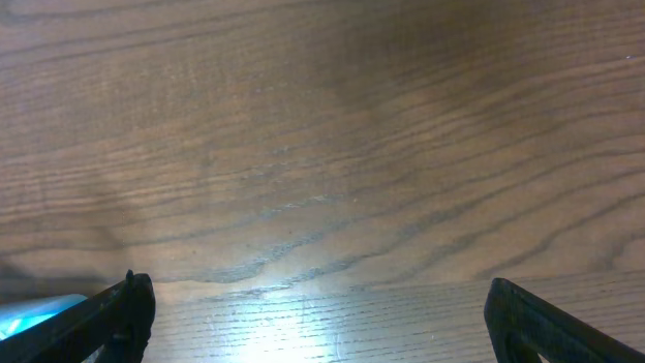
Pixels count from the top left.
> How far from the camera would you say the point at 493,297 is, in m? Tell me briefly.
In camera coordinates, the point at 493,297 has a depth of 0.093 metres.
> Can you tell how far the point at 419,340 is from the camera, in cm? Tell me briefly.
In this image, the depth of the point at 419,340 is roughly 21.8 centimetres.
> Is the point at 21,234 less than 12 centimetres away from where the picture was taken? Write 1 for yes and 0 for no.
0
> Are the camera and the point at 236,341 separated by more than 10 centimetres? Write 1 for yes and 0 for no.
1
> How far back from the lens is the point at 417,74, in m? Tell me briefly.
Seen from the camera, the point at 417,74 lies at a depth of 0.214 metres.
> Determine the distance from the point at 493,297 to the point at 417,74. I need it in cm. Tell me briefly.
The distance of the point at 493,297 from the point at 417,74 is about 15.8 centimetres.
